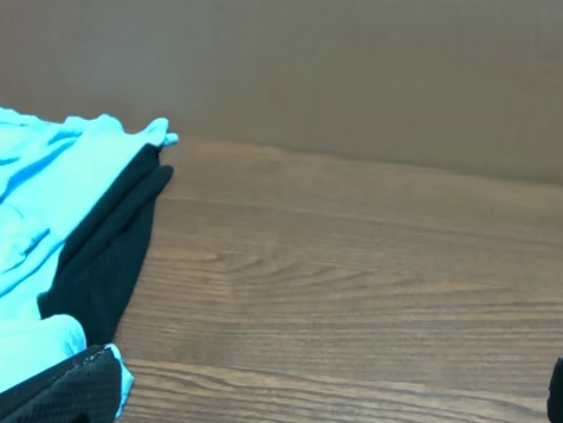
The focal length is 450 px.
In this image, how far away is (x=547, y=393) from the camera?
0.286 metres

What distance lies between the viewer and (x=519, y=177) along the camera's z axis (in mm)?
610

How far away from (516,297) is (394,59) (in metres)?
0.325

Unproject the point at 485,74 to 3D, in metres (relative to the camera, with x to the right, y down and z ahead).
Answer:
(0.259, -0.174, 0.543)

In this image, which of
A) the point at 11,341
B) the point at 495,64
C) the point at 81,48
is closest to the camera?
the point at 11,341

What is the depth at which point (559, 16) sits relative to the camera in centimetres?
49.8

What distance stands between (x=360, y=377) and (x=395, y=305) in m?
0.080

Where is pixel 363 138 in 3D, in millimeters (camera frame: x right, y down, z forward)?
(113, -99, 607)

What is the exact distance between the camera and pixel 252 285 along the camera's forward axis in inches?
14.56

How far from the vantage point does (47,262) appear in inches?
14.47

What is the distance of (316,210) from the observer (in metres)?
0.477

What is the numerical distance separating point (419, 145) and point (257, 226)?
283 mm

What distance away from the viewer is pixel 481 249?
430 mm

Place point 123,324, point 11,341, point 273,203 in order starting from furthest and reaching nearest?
point 273,203, point 123,324, point 11,341

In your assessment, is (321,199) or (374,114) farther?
(374,114)

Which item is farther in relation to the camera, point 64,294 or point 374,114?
point 374,114

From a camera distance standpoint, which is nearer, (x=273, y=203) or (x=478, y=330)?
(x=478, y=330)

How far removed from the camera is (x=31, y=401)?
7.4 cm

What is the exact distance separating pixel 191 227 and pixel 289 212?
0.100m

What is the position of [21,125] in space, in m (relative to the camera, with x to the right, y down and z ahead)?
(-0.299, -0.100, 0.564)

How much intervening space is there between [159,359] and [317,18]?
417 millimetres

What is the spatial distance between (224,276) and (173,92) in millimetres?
319

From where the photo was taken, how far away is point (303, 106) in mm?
593
